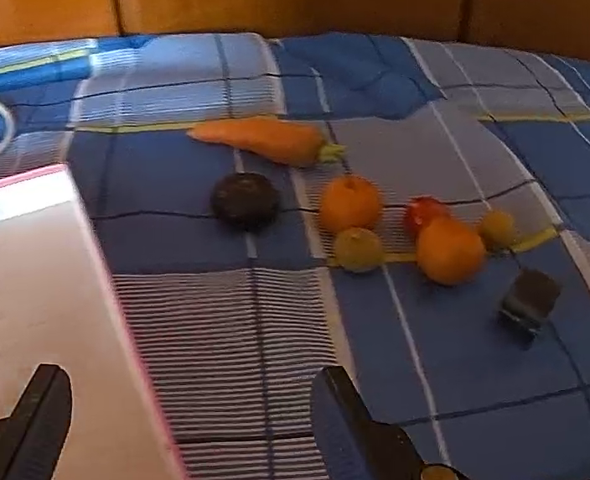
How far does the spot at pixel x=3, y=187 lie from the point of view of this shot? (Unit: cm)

Somewhere near 28.8 cm.

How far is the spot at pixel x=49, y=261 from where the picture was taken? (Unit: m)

About 0.278 m from the camera.

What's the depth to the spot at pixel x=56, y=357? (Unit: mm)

The depth is 231 mm.

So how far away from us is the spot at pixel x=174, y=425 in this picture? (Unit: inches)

Approximately 8.5 in.

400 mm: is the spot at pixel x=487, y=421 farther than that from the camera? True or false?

false

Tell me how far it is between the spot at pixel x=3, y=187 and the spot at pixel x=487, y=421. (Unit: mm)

They're about 310 mm apart.

